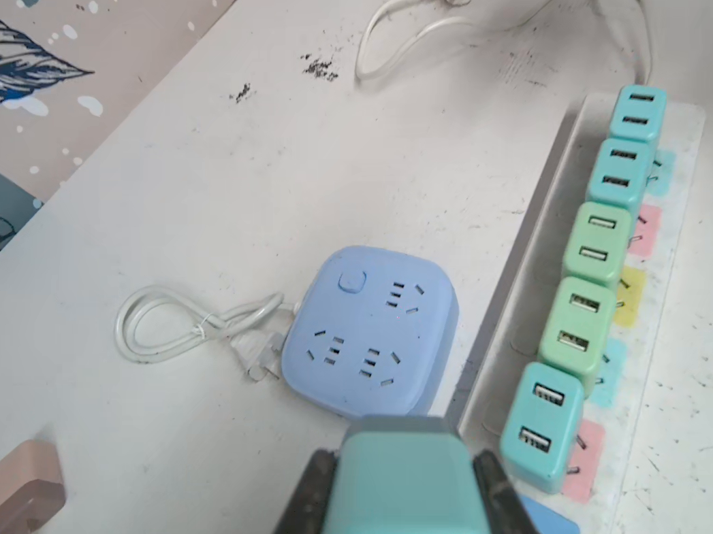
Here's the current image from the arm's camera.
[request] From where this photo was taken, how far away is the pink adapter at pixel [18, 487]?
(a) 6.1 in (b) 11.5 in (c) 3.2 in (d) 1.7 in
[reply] (b)
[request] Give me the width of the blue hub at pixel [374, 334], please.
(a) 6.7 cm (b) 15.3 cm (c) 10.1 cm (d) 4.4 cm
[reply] (c)
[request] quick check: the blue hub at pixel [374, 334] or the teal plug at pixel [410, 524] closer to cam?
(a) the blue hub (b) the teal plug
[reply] (b)
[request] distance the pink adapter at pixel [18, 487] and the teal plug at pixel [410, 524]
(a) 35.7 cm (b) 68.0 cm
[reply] (a)
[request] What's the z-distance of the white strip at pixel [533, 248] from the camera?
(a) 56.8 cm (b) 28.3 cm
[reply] (b)
